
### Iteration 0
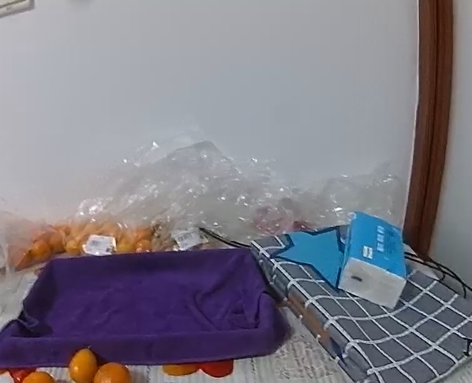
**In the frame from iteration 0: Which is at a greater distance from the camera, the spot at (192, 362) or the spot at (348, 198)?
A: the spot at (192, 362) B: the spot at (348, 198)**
B


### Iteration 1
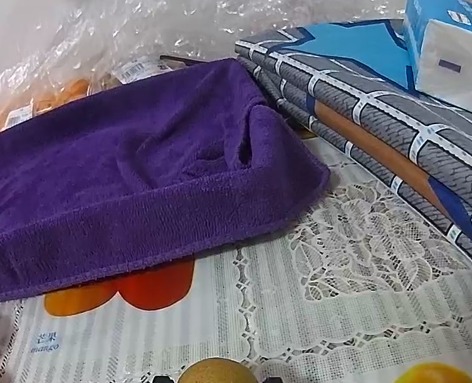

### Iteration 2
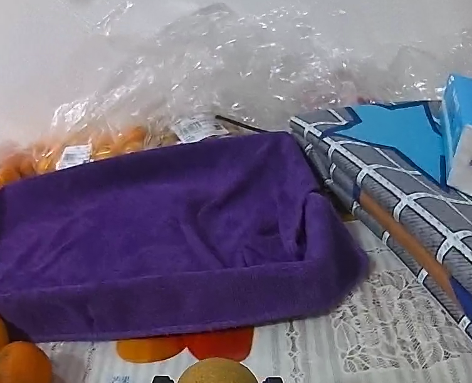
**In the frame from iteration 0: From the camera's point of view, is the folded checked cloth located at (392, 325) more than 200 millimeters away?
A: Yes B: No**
A

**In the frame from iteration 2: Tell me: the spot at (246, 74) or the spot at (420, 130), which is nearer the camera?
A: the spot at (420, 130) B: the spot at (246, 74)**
A


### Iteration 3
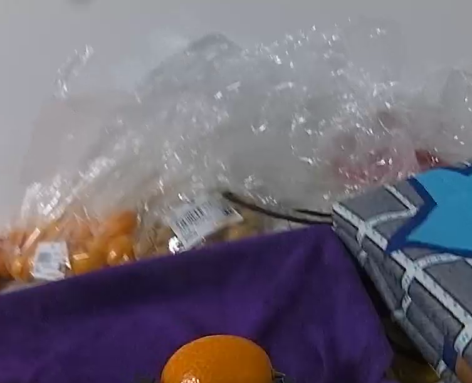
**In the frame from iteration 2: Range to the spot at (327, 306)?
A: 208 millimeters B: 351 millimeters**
A

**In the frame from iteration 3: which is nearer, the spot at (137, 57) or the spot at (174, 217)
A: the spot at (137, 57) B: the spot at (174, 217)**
B

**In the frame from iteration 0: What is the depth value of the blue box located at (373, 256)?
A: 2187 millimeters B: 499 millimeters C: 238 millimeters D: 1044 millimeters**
B

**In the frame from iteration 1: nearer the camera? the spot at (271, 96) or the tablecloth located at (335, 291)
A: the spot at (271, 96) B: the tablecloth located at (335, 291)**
B

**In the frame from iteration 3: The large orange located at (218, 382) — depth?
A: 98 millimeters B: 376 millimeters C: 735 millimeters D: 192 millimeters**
A

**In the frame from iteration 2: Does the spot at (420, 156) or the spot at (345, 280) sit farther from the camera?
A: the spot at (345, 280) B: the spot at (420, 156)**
B

